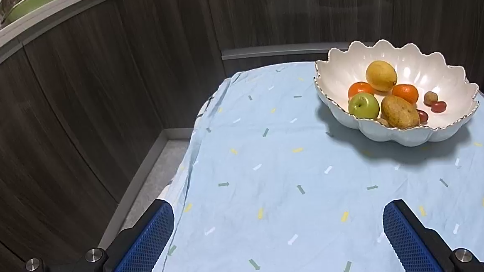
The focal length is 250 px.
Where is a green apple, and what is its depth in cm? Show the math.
Position in the image: (363, 106)
Edges: (348, 103), (379, 106)
Size in pixels = sqrt((379 - 348)^2 + (106 - 103)^2) = 31 px
Physical size: about 4.6 cm
Distance = focal length * physical size / size in pixels = 250 * 4.6 / 31 = 37.1 cm
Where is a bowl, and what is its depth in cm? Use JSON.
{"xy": [427, 72], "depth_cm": 43.2}
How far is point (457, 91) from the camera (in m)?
0.367
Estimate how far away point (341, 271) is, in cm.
21.9
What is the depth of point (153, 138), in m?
1.062
